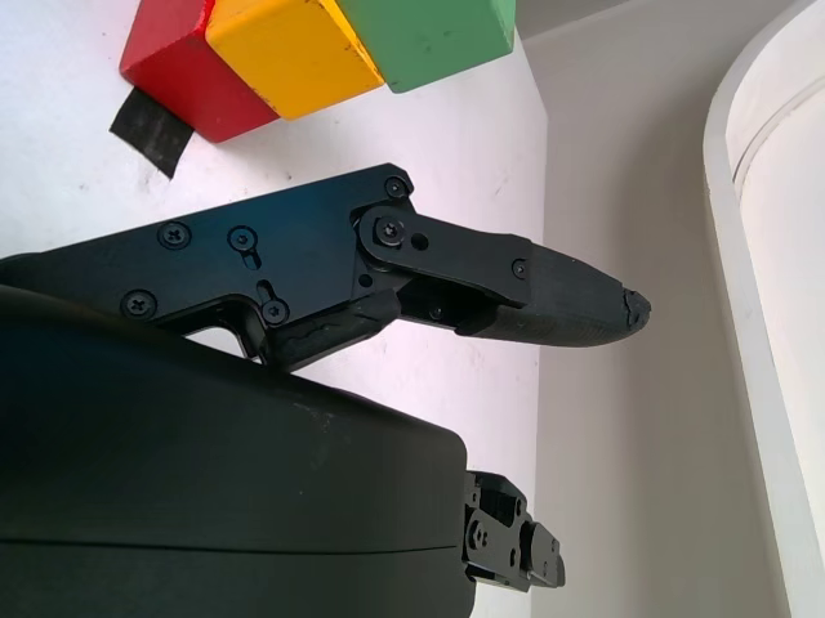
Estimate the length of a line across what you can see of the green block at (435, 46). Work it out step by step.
True span: about 5.4 cm
Endpoints: (366, 46), (512, 46)
Apparent span = 512 - 366 = 146 px
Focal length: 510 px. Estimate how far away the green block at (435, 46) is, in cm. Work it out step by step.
Distance = focal length * true span / apparent span = 510 * 5.4 / 146 = 18.9 cm
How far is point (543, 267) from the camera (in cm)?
9.5
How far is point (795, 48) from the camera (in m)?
0.79
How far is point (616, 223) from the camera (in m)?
0.81
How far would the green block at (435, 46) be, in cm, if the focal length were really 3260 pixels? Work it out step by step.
Distance = focal length * true span / apparent span = 3260 * 5.4 / 146 = 120.6 cm
